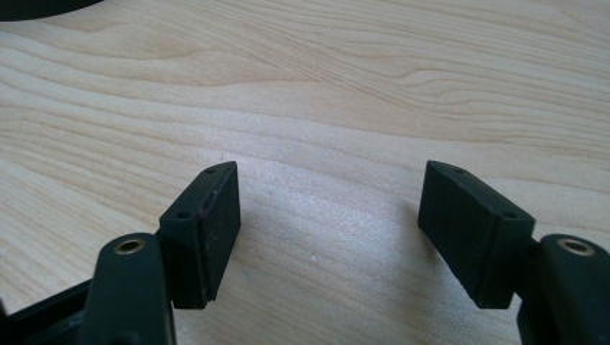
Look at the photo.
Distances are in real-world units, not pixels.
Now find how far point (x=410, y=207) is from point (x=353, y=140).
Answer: My estimate is 3.4 cm.
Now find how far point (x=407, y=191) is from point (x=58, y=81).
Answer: My estimate is 15.9 cm.
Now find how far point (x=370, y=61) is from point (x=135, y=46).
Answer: My estimate is 11.3 cm.
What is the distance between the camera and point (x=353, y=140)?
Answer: 12.3 cm from the camera.
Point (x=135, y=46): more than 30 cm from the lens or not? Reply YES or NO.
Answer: NO
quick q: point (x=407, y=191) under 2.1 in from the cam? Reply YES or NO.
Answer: NO
